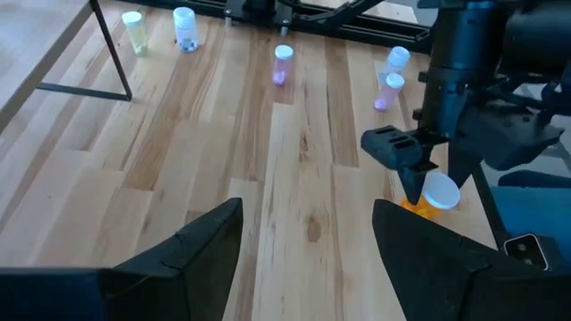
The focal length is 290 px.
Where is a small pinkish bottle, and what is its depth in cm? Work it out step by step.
Location: (284, 52)
Edge pixels: (280, 85), (284, 45)
Apparent span = sqrt((284 - 280)**2 + (85 - 45)**2) = 40 px
True span ~ 6.4 cm
Distance = focal length * true span / apparent span = 290 * 6.4 / 40 = 46.4 cm
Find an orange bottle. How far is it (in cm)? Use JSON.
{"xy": [441, 191], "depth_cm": 33.4}
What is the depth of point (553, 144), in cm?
24.2
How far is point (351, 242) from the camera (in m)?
0.352
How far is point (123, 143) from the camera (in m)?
0.375
